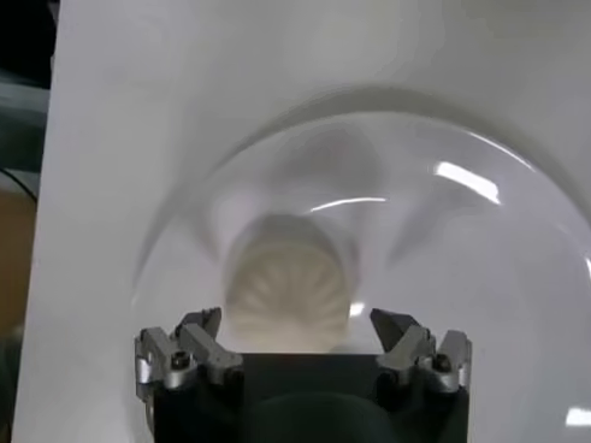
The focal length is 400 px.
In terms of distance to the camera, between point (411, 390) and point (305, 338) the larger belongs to point (305, 338).
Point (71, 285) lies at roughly 10 inches from the camera.
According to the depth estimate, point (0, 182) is 32 inches from the camera.
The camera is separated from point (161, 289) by 10 inches.
